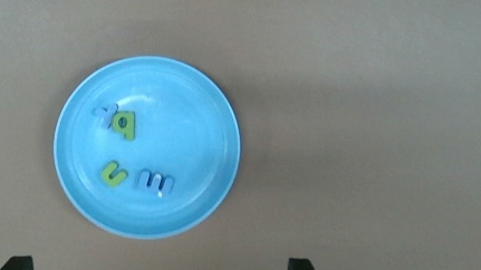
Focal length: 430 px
Question: 0.27 m of clearance, enough for the blue plate? Write 1 for yes and 0 for no.
Answer: 1

Question: Compute the depth of the blue plate in camera coordinates.
Answer: The camera is 0.489 m from the blue plate.

